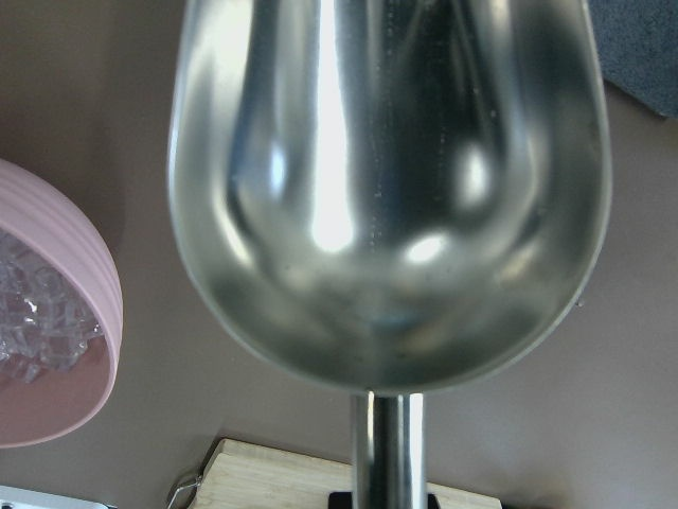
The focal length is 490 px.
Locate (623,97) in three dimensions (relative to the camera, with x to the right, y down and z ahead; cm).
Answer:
(17.2, -9.4, 29.6)

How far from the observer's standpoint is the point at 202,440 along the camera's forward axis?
1.566 feet

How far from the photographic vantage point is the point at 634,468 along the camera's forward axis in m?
0.536

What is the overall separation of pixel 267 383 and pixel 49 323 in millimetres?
188

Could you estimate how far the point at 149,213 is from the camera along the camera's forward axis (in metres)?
0.330

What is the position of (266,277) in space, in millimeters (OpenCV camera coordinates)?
(-20, 6, 130)

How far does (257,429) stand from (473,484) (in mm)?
252

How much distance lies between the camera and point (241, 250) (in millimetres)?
131

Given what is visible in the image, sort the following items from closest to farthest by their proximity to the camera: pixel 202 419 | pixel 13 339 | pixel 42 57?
pixel 42 57 < pixel 13 339 < pixel 202 419

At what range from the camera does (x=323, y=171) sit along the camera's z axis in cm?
13.2

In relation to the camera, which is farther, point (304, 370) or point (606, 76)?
point (606, 76)

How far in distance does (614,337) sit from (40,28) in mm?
465

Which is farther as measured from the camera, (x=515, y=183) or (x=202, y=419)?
(x=202, y=419)

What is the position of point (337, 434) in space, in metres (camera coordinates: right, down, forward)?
(-0.003, 0.177, 0.478)

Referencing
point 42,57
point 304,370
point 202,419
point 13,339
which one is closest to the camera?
point 304,370

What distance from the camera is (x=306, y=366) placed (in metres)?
0.120

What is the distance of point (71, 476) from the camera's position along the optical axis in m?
0.505

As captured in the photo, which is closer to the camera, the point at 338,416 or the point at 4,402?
the point at 4,402

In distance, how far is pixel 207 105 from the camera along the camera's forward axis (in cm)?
13.5

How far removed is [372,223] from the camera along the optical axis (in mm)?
130

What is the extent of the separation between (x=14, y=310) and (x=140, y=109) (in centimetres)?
14.5

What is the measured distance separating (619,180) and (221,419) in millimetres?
384

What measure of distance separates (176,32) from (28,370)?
9.63 inches
